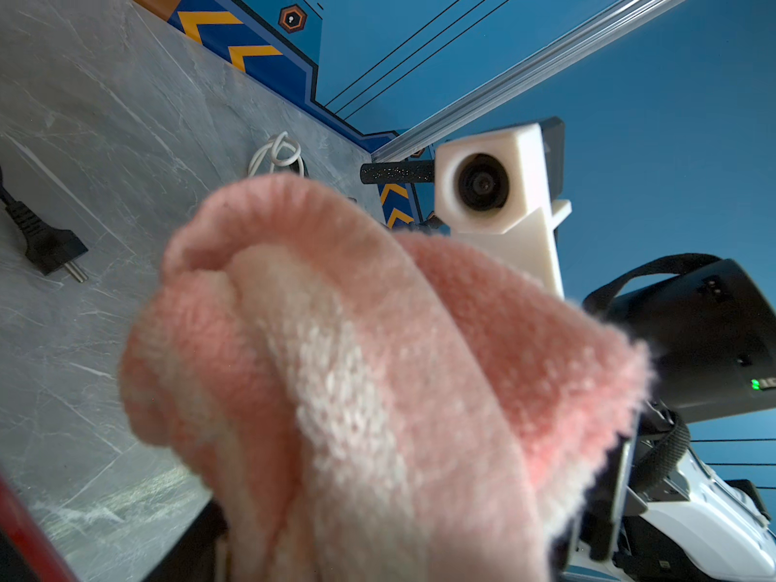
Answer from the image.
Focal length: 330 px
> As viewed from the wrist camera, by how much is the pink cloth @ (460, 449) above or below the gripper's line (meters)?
up 0.042
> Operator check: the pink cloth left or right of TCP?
right
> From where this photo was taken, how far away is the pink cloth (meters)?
0.052
